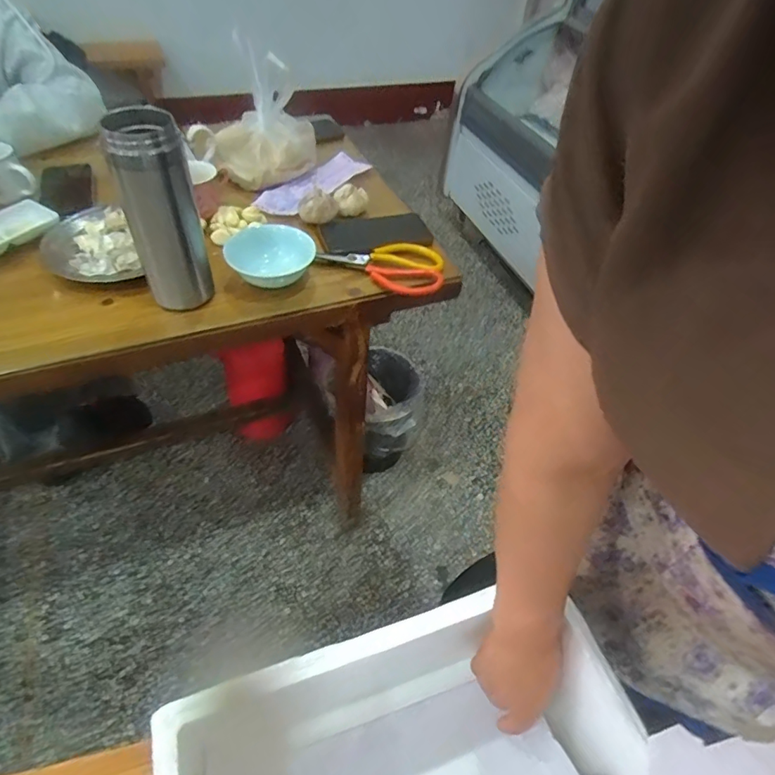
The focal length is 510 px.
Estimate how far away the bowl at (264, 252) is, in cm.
67.9
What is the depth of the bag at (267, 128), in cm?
81.3
